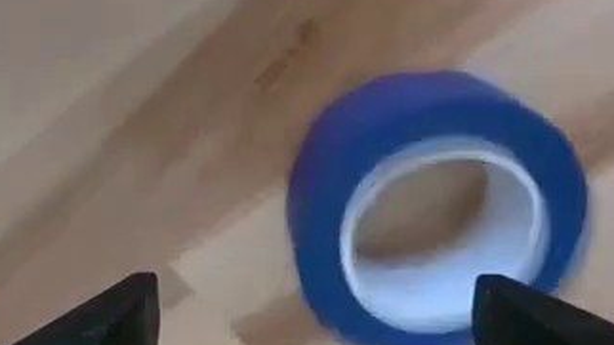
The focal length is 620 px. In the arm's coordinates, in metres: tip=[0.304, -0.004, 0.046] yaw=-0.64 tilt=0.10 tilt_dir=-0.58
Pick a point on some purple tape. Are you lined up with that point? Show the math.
Purple tape: at (439, 214)
Where the gripper would land: (298, 263)
Gap right in the image ~ 0.038 m
Gap up in the image ~ 0.001 m
Image right, in the arm's axes = (cos(yaw), sin(yaw)) = (cos(-0.64), sin(-0.64)) = (0.802, -0.597)
Image up, in the arm's axes = (-sin(yaw), cos(yaw)) = (0.597, 0.802)
Move = gap right * image right + gap up * image up = 0.038 * (0.802, -0.597) + 0.001 * (0.597, 0.802) = (0.031, -0.022) m
Target = tip + move = (0.304, -0.004) + (0.031, -0.022) = (0.335, -0.026) m
Length of the move = sqrt(0.031**2 + (-0.022)**2) = 0.038 m
Lined up (within 0.02 m)? 0.038 >= 0.02, so no
